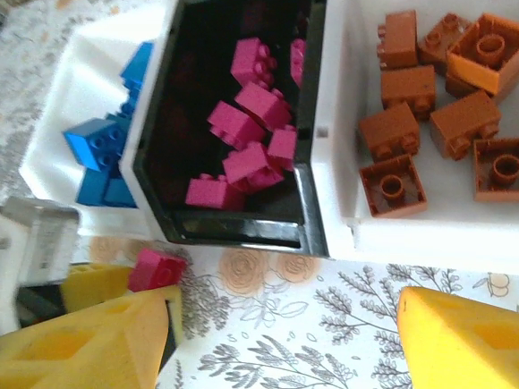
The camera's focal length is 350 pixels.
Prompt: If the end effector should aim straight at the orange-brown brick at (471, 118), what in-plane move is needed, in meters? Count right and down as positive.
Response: (+0.107, -0.018)

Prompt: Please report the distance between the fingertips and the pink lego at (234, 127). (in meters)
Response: 0.178

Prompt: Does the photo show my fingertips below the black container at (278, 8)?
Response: yes

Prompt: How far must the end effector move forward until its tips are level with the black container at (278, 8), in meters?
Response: 0.200

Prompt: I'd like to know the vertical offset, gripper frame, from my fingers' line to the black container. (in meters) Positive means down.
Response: -0.074

